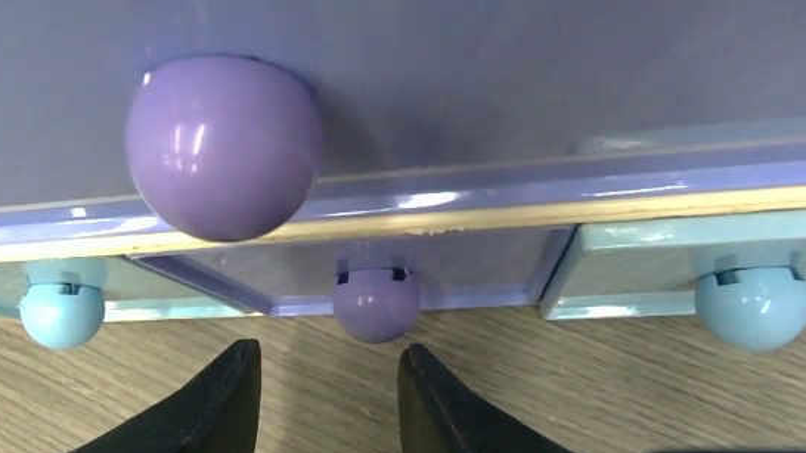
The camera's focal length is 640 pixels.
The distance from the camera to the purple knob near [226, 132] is 6 centimeters.
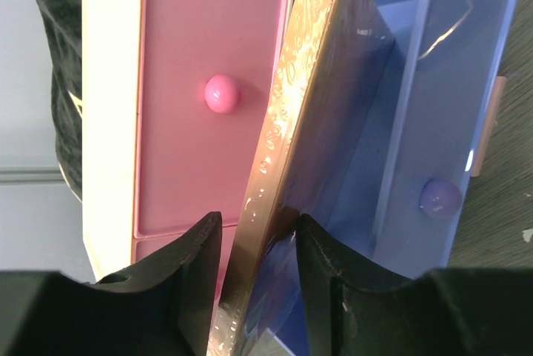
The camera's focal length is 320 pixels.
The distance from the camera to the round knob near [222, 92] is 16 centimeters.
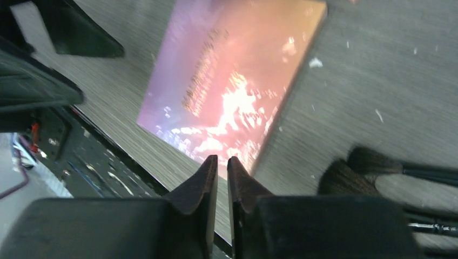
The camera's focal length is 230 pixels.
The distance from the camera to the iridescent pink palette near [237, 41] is 21 centimeters.
